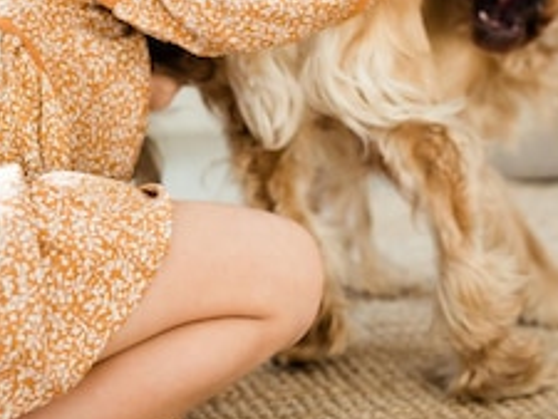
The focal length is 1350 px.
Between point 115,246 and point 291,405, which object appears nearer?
point 115,246

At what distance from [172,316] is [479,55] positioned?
670mm

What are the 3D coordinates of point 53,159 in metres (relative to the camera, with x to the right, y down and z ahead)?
(-0.18, -0.04, 1.08)

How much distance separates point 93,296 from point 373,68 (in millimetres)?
471

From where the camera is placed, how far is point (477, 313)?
1377 millimetres

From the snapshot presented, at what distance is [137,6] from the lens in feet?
3.49

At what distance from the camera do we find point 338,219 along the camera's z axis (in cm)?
182

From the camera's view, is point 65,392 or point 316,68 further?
point 316,68

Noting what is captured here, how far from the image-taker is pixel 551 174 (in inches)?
103

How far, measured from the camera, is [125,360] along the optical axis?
3.36 ft

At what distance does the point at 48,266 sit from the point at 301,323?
10.4 inches

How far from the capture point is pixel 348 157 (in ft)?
4.82

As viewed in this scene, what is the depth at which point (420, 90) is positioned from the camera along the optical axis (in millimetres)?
1355

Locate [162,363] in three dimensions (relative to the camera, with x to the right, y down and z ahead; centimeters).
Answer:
(-9, 12, 103)

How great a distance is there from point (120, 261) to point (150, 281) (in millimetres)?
32

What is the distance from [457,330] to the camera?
54.5 inches

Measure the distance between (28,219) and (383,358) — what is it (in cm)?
71

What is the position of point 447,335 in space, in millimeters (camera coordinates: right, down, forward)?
(171, 128, 1408)

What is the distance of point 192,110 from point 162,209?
7.10 ft

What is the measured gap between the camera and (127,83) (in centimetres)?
114
